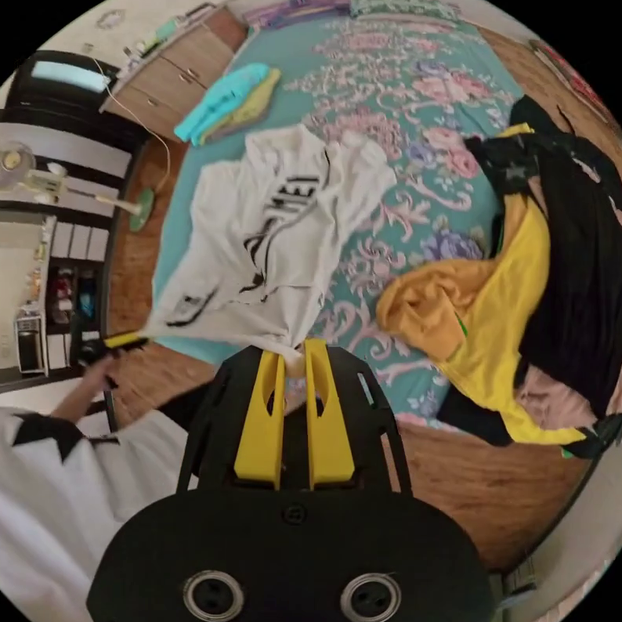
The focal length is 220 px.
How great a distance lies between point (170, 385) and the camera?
1.538m

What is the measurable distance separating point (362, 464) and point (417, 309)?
1.306 ft

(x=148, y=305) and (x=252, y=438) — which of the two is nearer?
(x=252, y=438)

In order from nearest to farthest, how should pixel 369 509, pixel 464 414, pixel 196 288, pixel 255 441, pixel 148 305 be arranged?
pixel 369 509 → pixel 255 441 → pixel 464 414 → pixel 196 288 → pixel 148 305

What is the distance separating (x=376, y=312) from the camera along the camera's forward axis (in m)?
0.443

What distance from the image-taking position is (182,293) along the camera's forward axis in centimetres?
62.6

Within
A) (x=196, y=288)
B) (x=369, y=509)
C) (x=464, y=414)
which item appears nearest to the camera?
(x=369, y=509)

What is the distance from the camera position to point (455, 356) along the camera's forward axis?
1.257 ft

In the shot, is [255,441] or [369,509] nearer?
[369,509]

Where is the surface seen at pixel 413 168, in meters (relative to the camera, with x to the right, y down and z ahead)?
(0.251, -0.349, 0.450)

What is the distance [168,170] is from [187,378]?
2.075 meters

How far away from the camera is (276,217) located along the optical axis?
0.541 m

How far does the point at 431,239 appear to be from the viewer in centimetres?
43.4

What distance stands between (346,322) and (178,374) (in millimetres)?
1598

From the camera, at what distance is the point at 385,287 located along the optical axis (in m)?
0.460

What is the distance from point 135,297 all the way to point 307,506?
245.8 cm

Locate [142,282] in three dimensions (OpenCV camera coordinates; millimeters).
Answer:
(-1610, -328, 1728)

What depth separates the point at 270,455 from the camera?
57mm

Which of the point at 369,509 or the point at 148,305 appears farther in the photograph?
the point at 148,305

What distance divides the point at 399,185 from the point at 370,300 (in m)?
0.288

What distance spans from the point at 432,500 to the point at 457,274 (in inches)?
53.81

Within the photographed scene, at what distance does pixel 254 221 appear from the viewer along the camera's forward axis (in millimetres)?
570

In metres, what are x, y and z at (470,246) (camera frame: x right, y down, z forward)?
(0.348, -0.150, 0.405)
